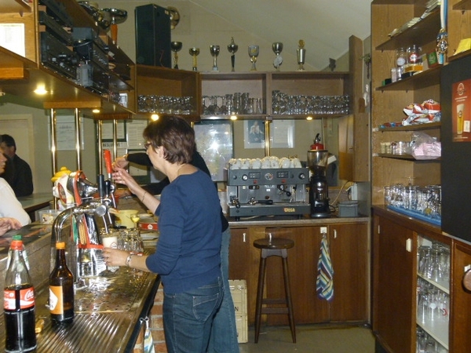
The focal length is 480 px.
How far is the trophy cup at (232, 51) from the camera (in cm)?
436.1
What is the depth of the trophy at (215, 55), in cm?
435.2
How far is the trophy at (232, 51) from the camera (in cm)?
436.1
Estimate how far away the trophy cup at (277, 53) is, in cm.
438.9
